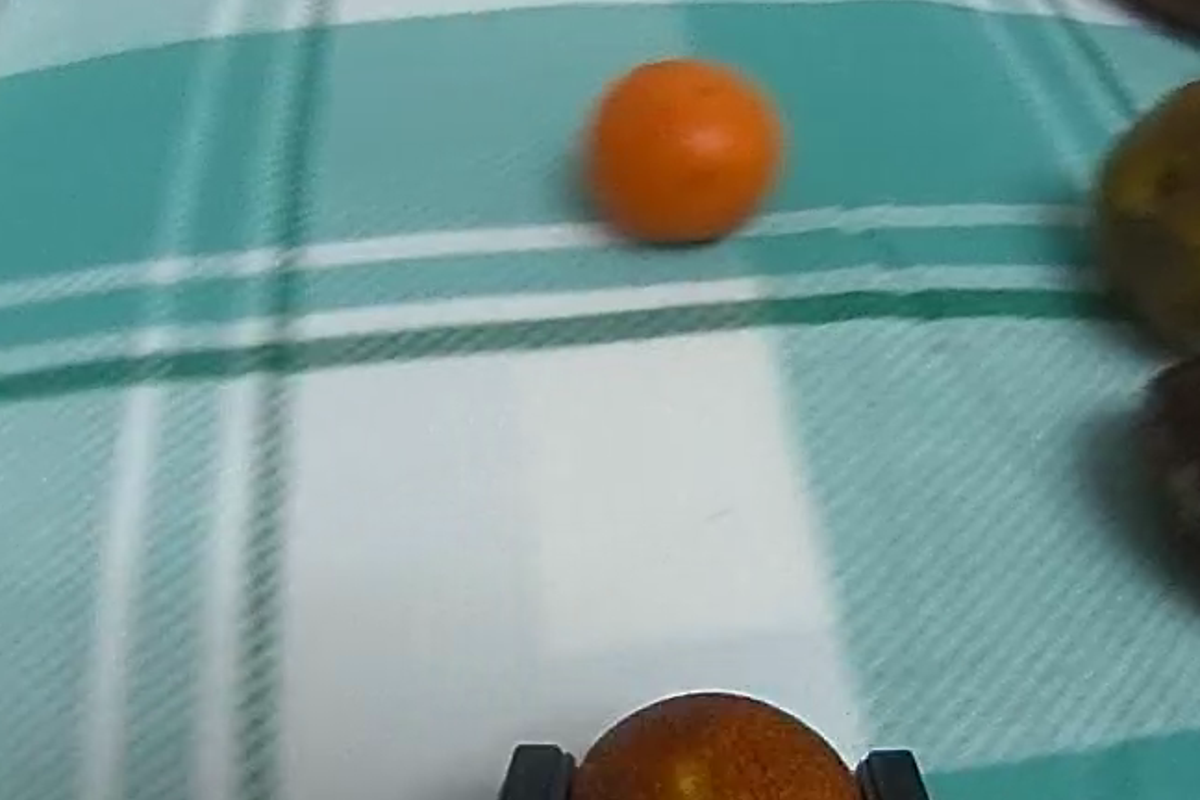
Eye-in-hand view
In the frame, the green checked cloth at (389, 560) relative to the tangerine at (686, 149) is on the left.
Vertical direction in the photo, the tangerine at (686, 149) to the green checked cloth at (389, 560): down.
